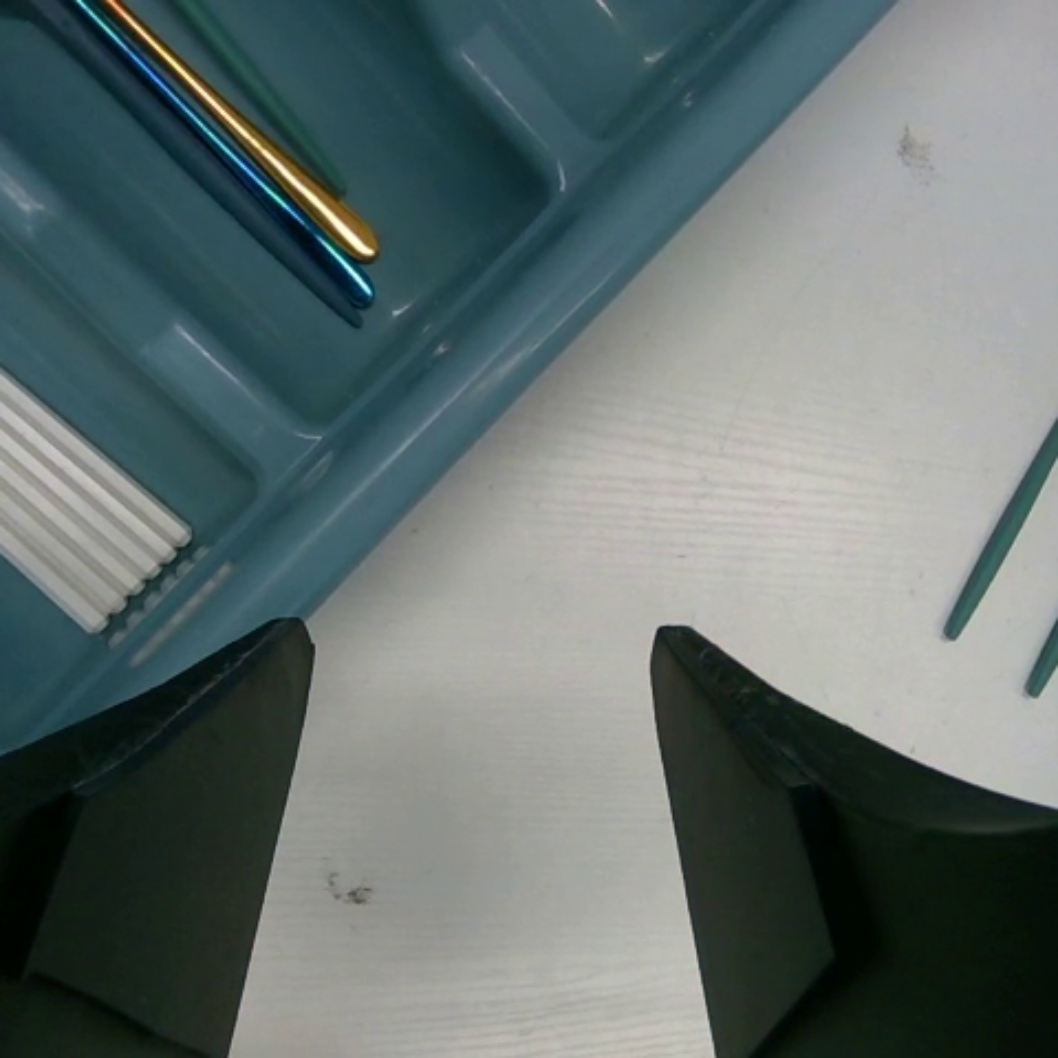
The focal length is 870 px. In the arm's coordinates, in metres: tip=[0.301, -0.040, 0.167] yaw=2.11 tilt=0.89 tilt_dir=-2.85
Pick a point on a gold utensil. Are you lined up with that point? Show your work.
Gold utensil: pixel (256, 144)
Spot straight below the gripper: (368, 581)
Offset right in the image ≈ -0.037 m
Offset up in the image ≈ 0.137 m
Image right, in the arm's axes = (cos(yaw), sin(yaw)) = (cos(2.11), sin(2.11)) = (-0.513, 0.858)
Image up, in the arm's axes = (-sin(yaw), cos(yaw)) = (-0.858, -0.513)
Move = offset right * image right + offset up * image up = -0.037 * (-0.513, 0.858) + 0.137 * (-0.858, -0.513) = (-0.099, -0.102) m
New position = tip + move = (0.301, -0.040) + (-0.099, -0.102) = (0.202, -0.142) m
Length of the move = sqrt((-0.099)^2 + (-0.102)^2) = 0.142 m
Lined up (within 0.02 m)? 0.142 >= 0.02, so no
